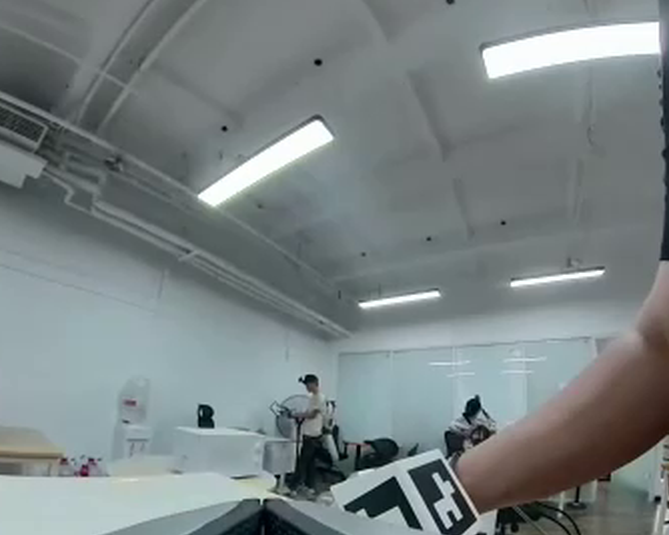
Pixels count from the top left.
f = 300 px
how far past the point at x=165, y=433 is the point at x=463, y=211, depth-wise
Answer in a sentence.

It's 1.48m farther away.

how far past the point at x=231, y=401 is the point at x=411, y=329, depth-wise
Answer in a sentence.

It's 1.95m farther away.

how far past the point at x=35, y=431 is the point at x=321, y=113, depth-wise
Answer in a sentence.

It's 1.40m farther away.

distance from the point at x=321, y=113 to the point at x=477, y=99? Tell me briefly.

Roughly 1.36m in a straight line.

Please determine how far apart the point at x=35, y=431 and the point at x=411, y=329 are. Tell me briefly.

Estimated: 5.39m.

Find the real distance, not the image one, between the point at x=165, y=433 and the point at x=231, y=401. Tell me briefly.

Close to 1.01m.

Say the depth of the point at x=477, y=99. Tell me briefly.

Around 2.63m.

